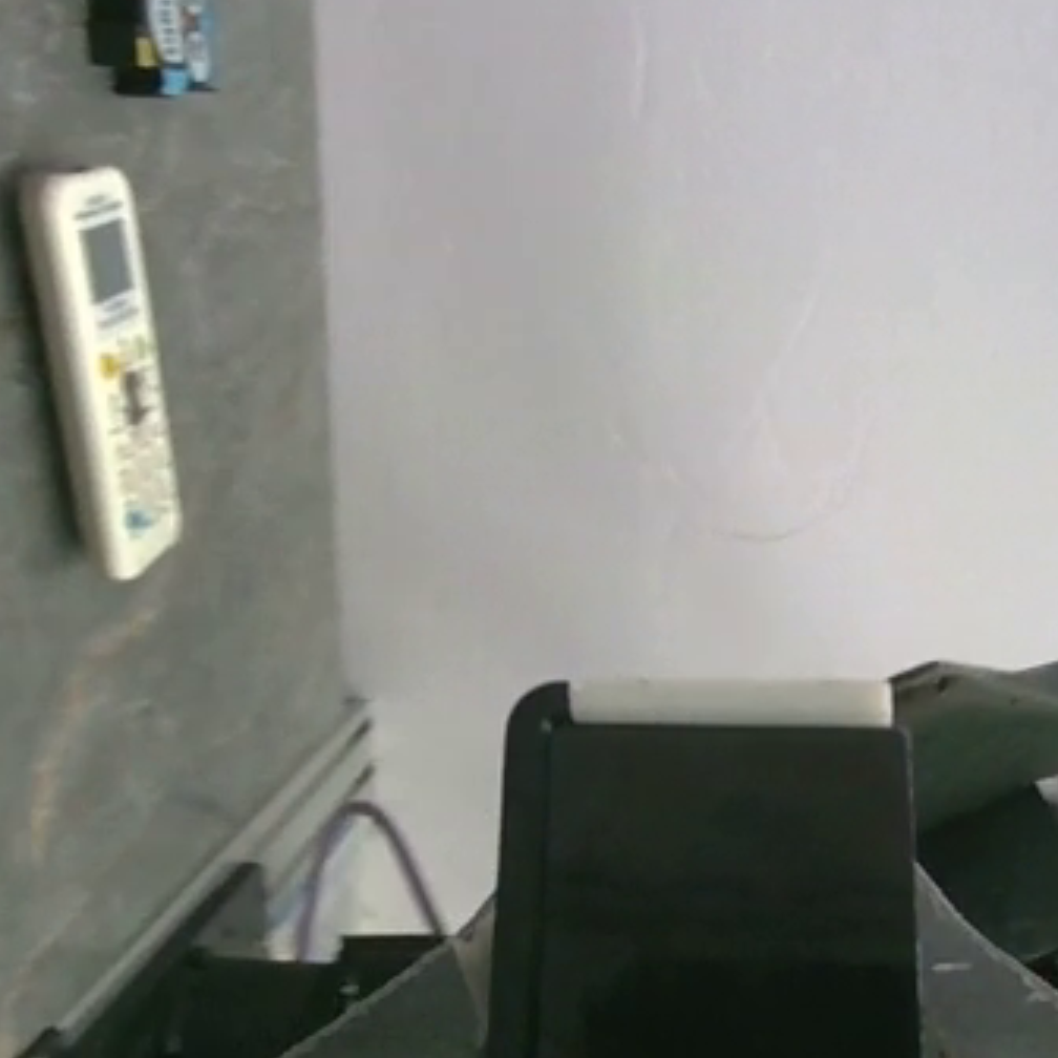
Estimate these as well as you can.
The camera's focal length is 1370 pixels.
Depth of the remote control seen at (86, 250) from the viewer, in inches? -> It's 16.6in away.
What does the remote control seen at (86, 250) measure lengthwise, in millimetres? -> My estimate is 130mm.
